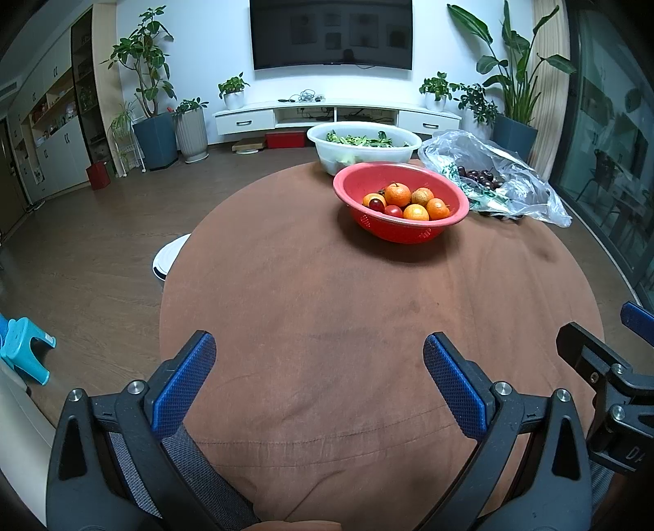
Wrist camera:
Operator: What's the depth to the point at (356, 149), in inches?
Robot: About 16.4 inches
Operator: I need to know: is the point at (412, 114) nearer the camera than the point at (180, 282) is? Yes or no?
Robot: No
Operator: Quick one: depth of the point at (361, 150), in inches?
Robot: About 16.5 inches
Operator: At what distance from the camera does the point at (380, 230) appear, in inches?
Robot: About 13.0 inches
